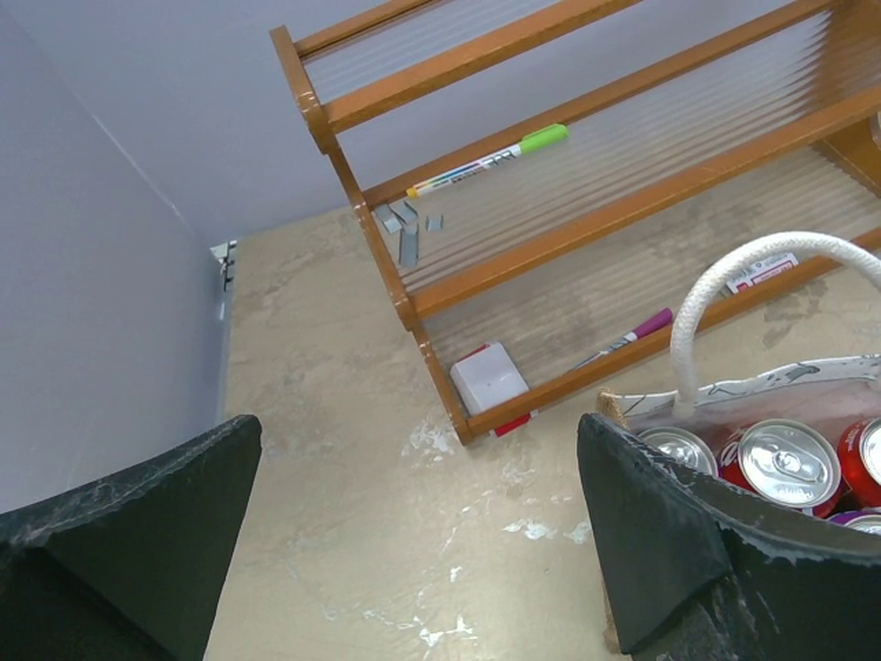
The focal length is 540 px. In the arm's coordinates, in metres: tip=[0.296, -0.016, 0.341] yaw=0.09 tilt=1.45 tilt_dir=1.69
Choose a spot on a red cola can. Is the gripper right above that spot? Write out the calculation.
Red cola can: at (781, 460)
Going straight down, the gripper lands at: (528, 605)
Offset right in the image ≈ 0.166 m
Offset up in the image ≈ 0.053 m
Image right, in the arm's axes = (cos(yaw), sin(yaw)) = (cos(0.09), sin(0.09)) = (0.996, 0.090)
Image up, in the arm's axes = (-sin(yaw), cos(yaw)) = (-0.090, 0.996)
Move = offset right * image right + offset up * image up = 0.166 * (0.996, 0.090) + 0.053 * (-0.090, 0.996) = (0.161, 0.068) m
Goal = tip + move = (0.296, -0.016) + (0.161, 0.068) = (0.457, 0.052) m
Distance to move = sqrt(0.161^2 + 0.068^2) = 0.175 m
Lined up (within 0.02 m)? 0.175 >= 0.02, so no
